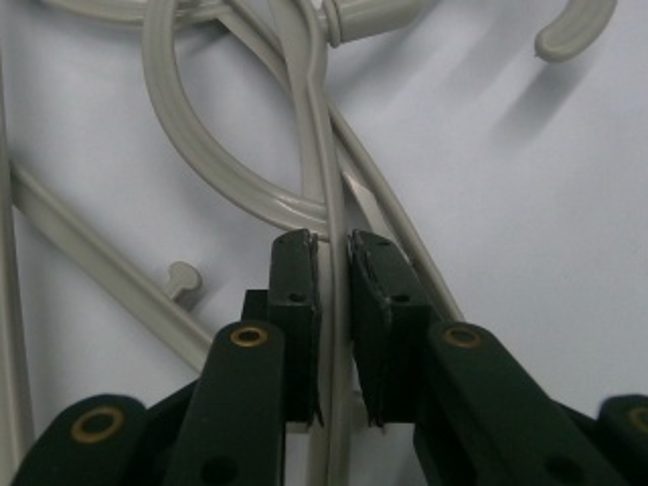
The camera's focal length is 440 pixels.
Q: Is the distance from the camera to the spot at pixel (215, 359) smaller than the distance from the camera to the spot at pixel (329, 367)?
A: yep
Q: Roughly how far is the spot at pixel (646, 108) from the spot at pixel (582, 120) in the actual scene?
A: around 2.1 cm
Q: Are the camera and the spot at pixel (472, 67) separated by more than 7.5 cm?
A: yep
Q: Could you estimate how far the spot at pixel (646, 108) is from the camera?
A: around 14.5 cm
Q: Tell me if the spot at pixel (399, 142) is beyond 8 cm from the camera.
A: yep
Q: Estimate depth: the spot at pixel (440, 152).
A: around 13.9 cm
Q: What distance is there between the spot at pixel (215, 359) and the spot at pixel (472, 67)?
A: around 13.0 cm
